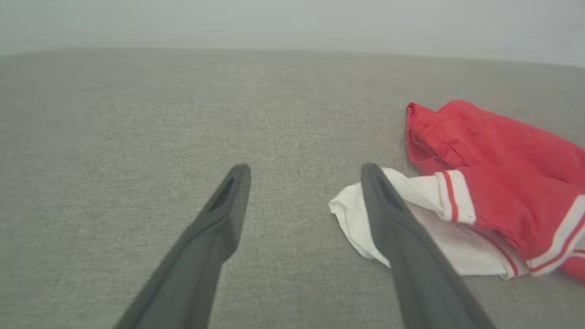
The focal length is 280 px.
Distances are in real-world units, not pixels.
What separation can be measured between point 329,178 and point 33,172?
238mm

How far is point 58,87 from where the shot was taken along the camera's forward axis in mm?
308

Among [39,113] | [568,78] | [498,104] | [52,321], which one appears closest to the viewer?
[52,321]

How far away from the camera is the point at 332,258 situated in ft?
0.65

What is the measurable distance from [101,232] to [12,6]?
525 mm

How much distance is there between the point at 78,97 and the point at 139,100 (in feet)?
0.21

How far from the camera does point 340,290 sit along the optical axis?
0.610 feet

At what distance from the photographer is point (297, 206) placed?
8.71 inches

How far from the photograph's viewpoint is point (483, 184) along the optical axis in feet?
0.60

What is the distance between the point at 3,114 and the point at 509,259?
0.46 m

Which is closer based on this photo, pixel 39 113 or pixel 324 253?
pixel 324 253

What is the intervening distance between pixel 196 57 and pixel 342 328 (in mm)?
347

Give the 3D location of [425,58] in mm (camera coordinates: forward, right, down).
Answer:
(410, 204, -164)

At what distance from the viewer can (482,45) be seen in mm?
590

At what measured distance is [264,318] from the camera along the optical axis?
175 millimetres

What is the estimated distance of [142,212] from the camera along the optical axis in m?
0.21

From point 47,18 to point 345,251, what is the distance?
622 mm

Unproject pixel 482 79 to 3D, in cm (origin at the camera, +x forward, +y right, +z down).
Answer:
(37.8, 27.4, -12.4)

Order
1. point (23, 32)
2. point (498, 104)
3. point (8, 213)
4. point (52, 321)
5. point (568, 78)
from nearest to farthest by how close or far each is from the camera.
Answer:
1. point (52, 321)
2. point (8, 213)
3. point (498, 104)
4. point (568, 78)
5. point (23, 32)

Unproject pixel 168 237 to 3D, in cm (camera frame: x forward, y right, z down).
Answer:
(20.2, -8.5, 5.0)

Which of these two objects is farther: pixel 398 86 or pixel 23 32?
pixel 23 32

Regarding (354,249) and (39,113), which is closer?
(354,249)

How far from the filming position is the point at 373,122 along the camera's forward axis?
0.29m
